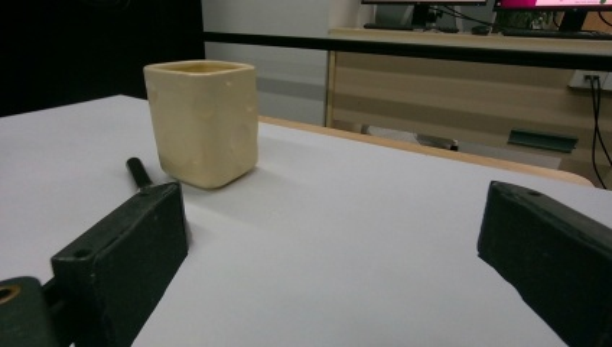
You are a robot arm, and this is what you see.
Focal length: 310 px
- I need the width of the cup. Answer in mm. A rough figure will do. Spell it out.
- Ninety-eight millimetres
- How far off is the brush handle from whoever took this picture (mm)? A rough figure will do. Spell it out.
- Three hundred five millimetres
